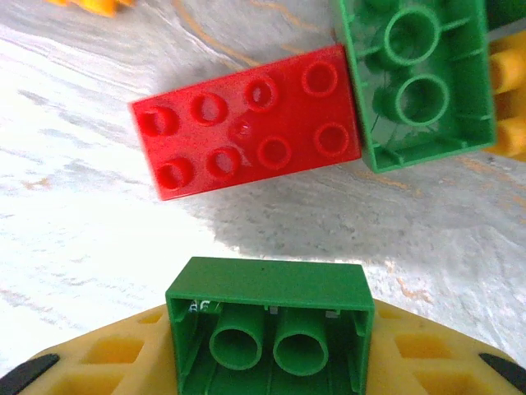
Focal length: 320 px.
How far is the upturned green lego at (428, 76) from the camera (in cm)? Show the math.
Real size ≈ 3.2 cm
Edges: (353, 87), (488, 69)
Size in pixels = √((488 - 353)² + (87 - 69)²) = 136 px
Depth = focal length × real size / size in pixels = 320 × 3.2 / 136 = 7.5 cm
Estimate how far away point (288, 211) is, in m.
0.118
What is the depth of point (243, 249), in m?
0.125
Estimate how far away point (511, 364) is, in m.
0.059
